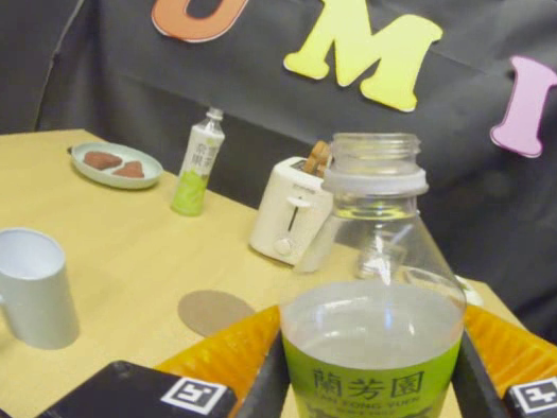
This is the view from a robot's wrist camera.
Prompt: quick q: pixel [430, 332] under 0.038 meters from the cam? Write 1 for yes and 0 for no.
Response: 0

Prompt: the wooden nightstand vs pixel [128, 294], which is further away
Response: No wooden nightstand in this image

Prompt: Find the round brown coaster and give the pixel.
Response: [213, 312]

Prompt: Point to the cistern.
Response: No cistern in view

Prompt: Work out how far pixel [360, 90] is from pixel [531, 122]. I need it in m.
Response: 0.472 meters

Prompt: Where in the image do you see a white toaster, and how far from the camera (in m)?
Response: [291, 209], 0.539 meters

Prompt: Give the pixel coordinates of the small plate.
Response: [117, 164]

